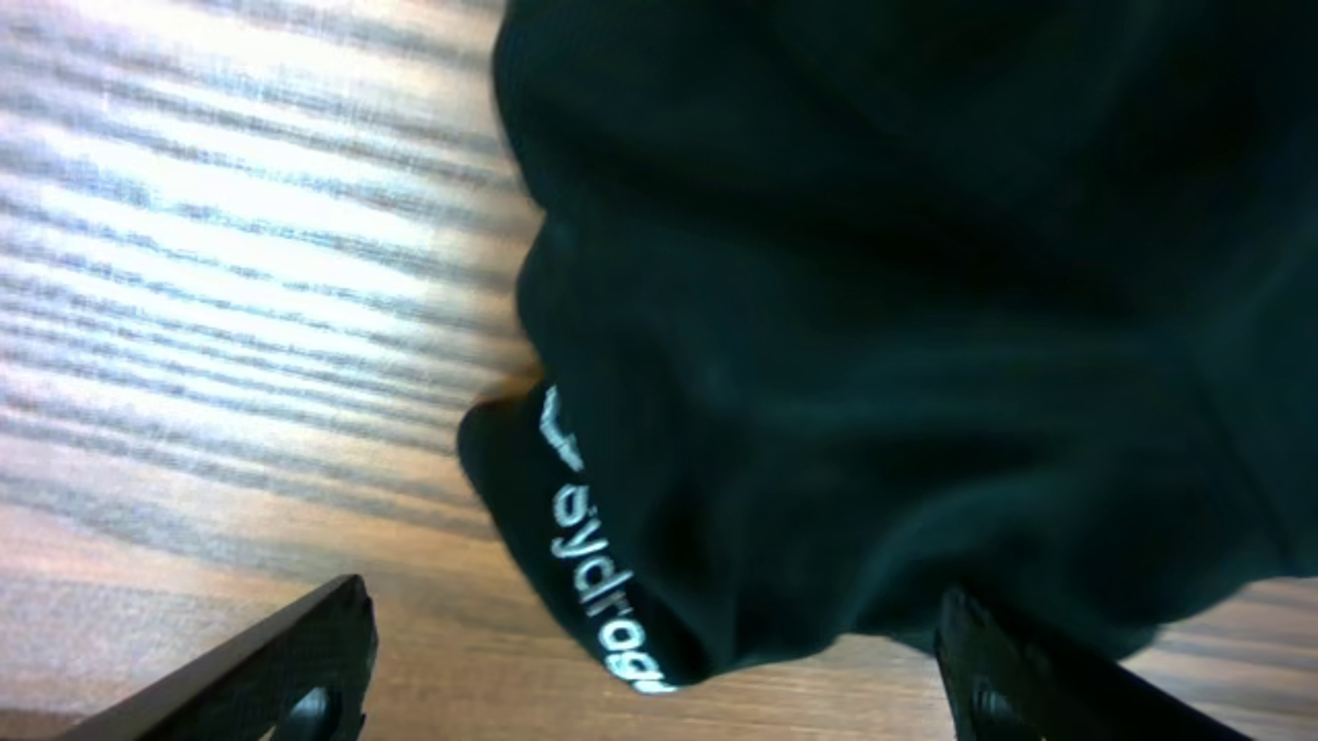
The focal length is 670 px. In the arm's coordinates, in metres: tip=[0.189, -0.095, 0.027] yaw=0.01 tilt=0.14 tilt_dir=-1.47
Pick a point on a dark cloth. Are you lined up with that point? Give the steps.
Dark cloth: pixel (917, 289)
Going straight down, the gripper lands at: (653, 535)
Offset right in the picture ≈ 0.038 m
Offset up in the picture ≈ 0.037 m
Picture right, in the arm's axes = (cos(yaw), sin(yaw)) = (cos(0.01), sin(0.01)) = (1.000, 0.010)
Picture up, in the arm's axes = (-sin(yaw), cos(yaw)) = (-0.010, 1.000)
Move = offset right · picture right + offset up · picture up = 0.038 · (1.000, 0.010) + 0.037 · (-0.010, 1.000) = (0.038, 0.037) m
New position = tip + move = (0.189, -0.095) + (0.038, 0.037) = (0.227, -0.058) m
Length of the move = √(0.038² + 0.037²) = 0.053 m
Lined up (within 0.02 m)? 0.053 ≥ 0.02, so no
